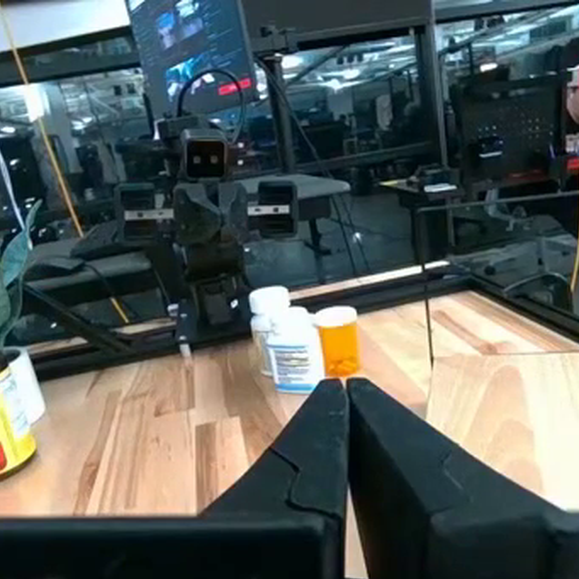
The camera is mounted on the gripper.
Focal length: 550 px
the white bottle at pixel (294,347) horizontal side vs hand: left
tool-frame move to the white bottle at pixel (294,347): 1.6 cm to the left; 17.6 cm down; 40.7 cm forward
